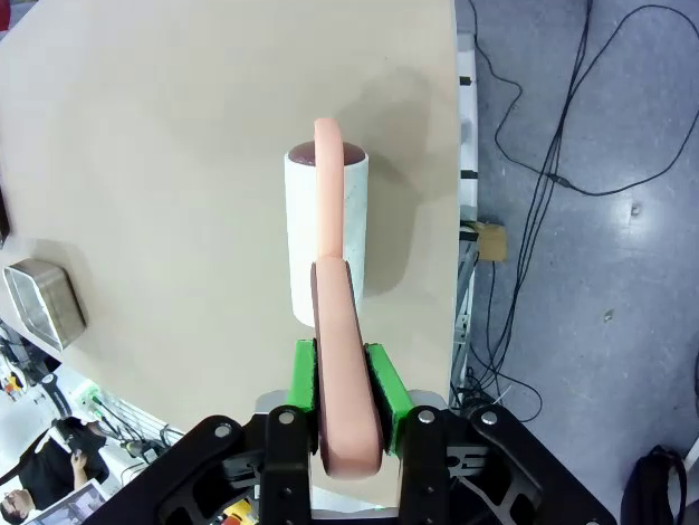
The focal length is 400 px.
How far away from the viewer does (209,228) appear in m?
0.326

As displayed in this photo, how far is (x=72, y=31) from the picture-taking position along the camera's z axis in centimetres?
30.6

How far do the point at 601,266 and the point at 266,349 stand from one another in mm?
1025

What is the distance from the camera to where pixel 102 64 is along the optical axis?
30.5 centimetres

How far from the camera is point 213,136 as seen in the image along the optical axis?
0.288 meters

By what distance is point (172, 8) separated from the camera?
0.834 ft

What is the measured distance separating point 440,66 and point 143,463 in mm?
1338

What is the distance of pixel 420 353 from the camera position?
0.956ft

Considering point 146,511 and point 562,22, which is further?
point 562,22

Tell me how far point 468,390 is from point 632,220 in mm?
795

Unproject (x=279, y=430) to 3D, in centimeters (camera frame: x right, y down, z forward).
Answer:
(-1.8, 4.4, 9.8)

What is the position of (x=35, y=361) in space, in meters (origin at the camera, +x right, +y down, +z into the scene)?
(-1.672, 0.517, 1.645)

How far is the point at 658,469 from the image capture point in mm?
1071

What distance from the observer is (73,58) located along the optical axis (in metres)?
0.319

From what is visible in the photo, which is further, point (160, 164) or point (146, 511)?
point (160, 164)

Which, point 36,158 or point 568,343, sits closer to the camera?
point 36,158

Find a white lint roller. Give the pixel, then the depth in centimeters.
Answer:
(328,234), 18.2 centimeters

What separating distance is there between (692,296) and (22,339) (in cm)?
283.8
